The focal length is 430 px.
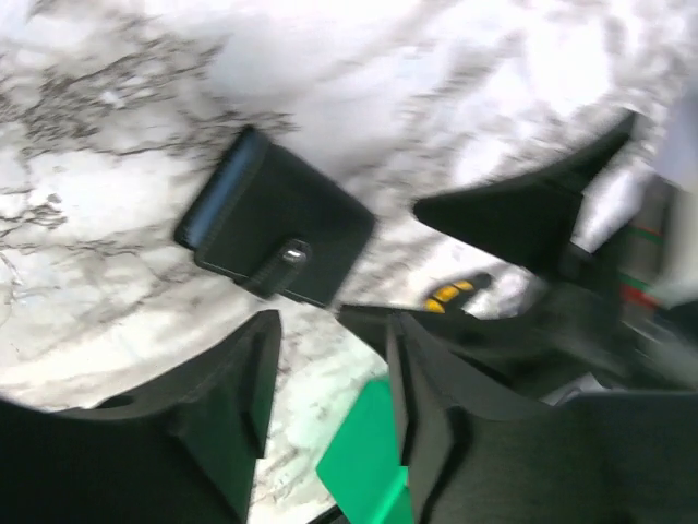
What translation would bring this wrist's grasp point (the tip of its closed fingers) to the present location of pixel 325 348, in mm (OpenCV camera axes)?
(-14, 43, 178)

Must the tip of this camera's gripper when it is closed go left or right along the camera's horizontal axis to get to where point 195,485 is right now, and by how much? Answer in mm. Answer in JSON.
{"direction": "left", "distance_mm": 20}

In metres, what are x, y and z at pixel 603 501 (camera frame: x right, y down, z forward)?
(0.019, 0.018, 0.032)

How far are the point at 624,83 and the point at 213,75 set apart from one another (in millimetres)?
435

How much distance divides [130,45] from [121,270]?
0.10 m

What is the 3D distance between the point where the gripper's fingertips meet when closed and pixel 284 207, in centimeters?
10.2

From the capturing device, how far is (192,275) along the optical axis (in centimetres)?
23.5

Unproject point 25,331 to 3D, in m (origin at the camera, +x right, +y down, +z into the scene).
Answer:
(-0.152, 0.030, 0.196)

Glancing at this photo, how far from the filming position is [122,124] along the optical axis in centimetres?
18.6

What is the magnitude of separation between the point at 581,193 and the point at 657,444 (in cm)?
19.5

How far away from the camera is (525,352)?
0.457 ft

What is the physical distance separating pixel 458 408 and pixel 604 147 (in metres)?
0.17

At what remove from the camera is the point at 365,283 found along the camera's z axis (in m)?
0.33

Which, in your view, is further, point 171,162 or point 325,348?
point 325,348

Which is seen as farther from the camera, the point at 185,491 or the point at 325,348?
the point at 325,348

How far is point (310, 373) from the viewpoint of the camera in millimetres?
329

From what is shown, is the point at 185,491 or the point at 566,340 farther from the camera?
the point at 566,340

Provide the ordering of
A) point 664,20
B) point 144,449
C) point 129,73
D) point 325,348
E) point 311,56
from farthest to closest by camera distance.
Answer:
point 664,20 > point 325,348 > point 311,56 > point 129,73 > point 144,449

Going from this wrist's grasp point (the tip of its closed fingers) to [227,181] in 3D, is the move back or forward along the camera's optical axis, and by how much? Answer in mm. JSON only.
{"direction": "forward", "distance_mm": 63}

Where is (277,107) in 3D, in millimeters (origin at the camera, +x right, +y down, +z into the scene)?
(-40, -84, 225)

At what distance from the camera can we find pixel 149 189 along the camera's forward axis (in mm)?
204

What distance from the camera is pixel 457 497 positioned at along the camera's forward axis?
0.211 feet

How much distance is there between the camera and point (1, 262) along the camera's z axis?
17.9 centimetres

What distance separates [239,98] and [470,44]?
6.75 inches

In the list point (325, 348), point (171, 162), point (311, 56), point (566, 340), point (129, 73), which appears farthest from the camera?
point (325, 348)

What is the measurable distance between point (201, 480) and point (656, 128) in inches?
25.80

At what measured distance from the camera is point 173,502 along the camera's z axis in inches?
2.65
